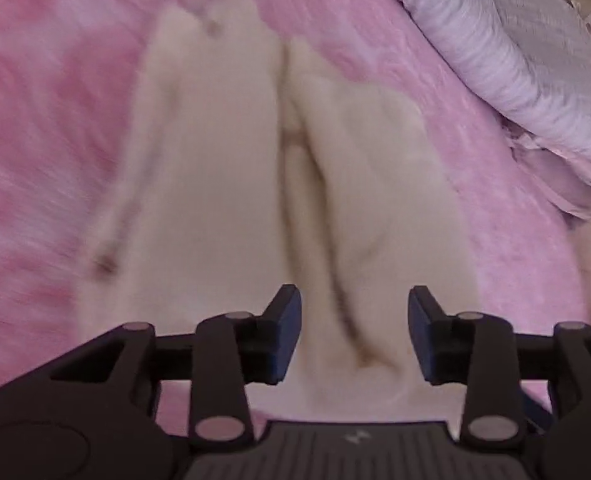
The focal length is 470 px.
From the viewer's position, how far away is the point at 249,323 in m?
0.11

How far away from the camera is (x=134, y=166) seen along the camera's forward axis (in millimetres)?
228

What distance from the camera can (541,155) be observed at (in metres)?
0.99

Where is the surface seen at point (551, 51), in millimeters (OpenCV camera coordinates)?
(606, -444, 929)

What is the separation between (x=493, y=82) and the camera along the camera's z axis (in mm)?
790

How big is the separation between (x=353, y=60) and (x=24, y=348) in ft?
1.51

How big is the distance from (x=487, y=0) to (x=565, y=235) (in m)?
0.67

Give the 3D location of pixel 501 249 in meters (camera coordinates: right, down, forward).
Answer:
(0.321, 0.020, 0.684)

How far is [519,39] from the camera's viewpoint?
0.92 metres

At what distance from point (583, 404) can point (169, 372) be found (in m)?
0.08

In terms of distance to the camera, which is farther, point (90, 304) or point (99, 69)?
point (99, 69)

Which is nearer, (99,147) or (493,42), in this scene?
(99,147)

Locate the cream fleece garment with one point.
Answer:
(255, 185)

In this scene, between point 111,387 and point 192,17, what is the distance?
0.30 metres

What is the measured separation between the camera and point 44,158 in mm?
197

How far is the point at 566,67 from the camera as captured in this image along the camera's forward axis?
2.951 ft

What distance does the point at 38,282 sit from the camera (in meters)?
0.18

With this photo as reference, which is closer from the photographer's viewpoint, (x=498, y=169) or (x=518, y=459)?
(x=518, y=459)
